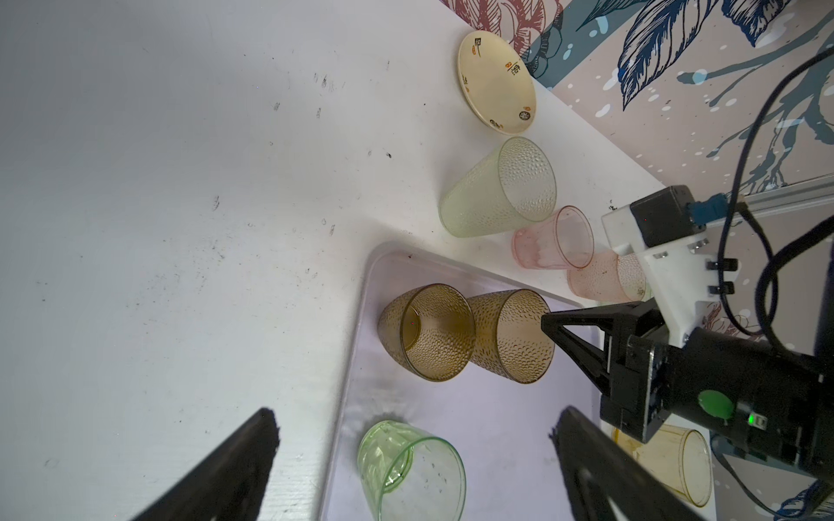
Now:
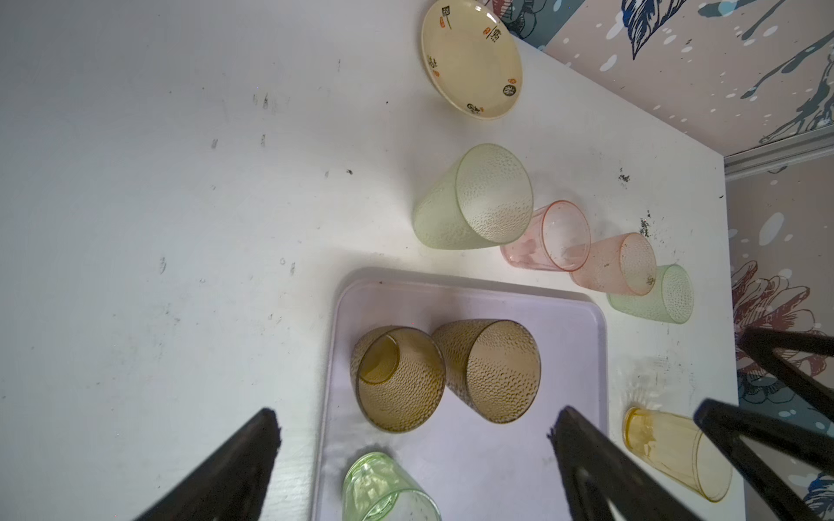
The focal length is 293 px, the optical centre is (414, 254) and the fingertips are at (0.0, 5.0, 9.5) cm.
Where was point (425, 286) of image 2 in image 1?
[448, 267]
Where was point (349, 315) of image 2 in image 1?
[378, 282]
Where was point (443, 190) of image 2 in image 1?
[483, 170]
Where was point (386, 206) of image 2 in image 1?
[417, 192]
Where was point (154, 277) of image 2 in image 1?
[206, 213]
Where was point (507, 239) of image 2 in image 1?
[535, 218]
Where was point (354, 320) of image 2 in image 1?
[382, 288]
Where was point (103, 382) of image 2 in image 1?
[143, 303]
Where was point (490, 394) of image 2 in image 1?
[508, 361]
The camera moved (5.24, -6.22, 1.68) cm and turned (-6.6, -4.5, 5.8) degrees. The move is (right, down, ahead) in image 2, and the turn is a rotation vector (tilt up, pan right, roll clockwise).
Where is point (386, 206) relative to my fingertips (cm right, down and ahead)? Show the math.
Same point in image 1: (417, 192)
Lens distortion: small
Corrected for the turn = (417, 192) rotated by (6.6, 4.5, -5.8) degrees = (432, 154)
Parallax in y = 154 - 206 = -52 px
Pixels from centre = 154 - 254 = -100 px
Depth = (focal length * move down - pixels from centre * move ahead) / parallax = (293 * (-6.22) - (-100) * 1.68) / (-52) = (-1822.46 - (-168)) / (-52) = -1654.46 / (-52) = 31.8 cm
Right of the camera ≈ -3.1 cm
Down from the camera ≈ -4.8 cm
From the fingertips = (right, down, depth) - fingertips = (-3.1, -4.8, 31.8) - (0.0, 5.0, 9.5) = (-3.1, -9.8, 22.3) cm
Between the fingers? no
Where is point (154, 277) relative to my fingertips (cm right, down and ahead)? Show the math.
Same point in image 1: (206, 213)
Lens distortion: small
Corrected for the turn = (206, 213) rotated by (6.6, 4.5, -5.8) degrees = (231, 201)
Parallax in x = 231 - 154 = 77 px
Pixels from centre = 231 - 414 = -183 px
Depth = (focal length * move right - pixels from centre * move ahead) / parallax = (293 * 5.24 - (-183) * 1.68) / 77 = (1535.32 - (-307.44)) / 77 = 1842.76 / 77 = 23.9 cm
Right of the camera = (x - centre x) * depth / focal length = (154 - 414) * 23.9 / 293 = -21.2 cm
Down from the camera = (y - centre y) * depth / focal length = (277 - 254) * 23.9 / 293 = 1.9 cm
From the fingertips = (right, down, depth) - fingertips = (-21.2, 1.9, 23.9) - (0.0, 5.0, 9.5) = (-21.2, -3.1, 14.4) cm
Between the fingers? no
